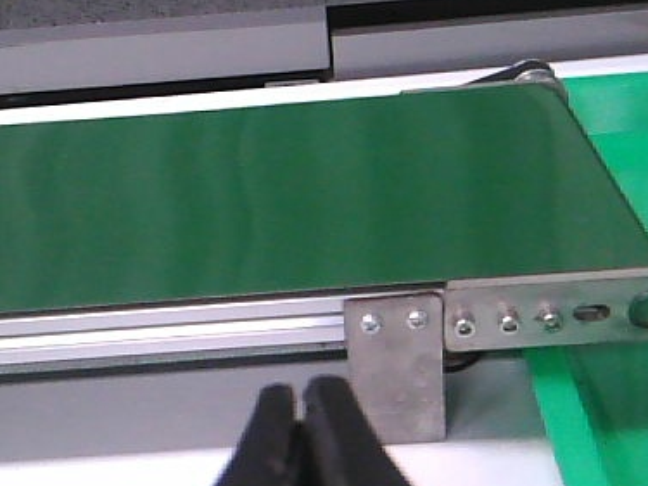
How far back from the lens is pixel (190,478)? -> around 31.7 cm
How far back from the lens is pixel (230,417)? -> around 34.1 cm
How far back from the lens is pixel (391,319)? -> around 29.1 cm
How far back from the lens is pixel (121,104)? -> around 59.0 cm
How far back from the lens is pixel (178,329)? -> around 29.6 cm
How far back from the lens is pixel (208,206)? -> around 33.8 cm
